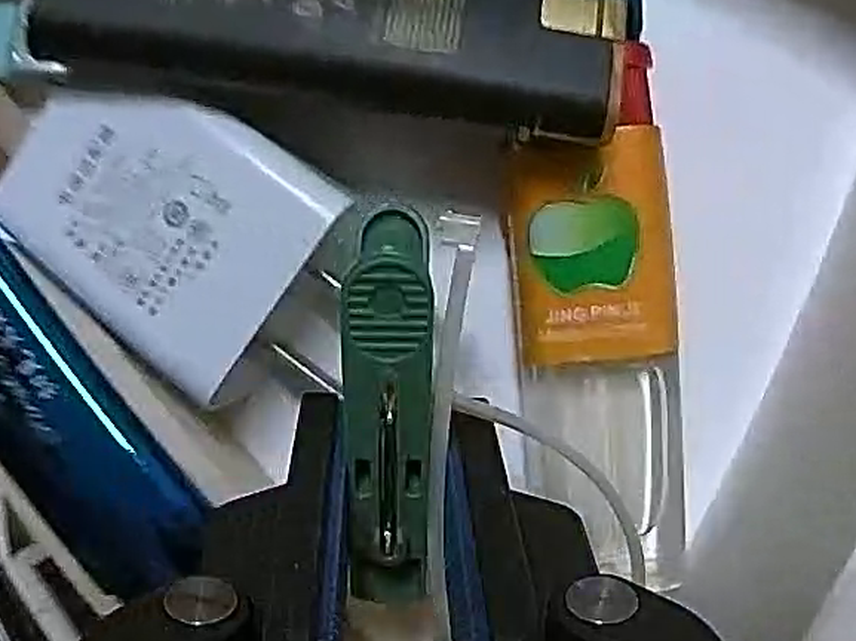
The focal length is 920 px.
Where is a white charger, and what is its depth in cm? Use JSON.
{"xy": [175, 218], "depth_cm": 12.0}
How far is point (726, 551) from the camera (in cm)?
11.7
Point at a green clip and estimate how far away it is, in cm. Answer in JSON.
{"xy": [389, 298], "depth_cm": 11.4}
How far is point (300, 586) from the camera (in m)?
0.081
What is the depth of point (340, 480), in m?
0.098
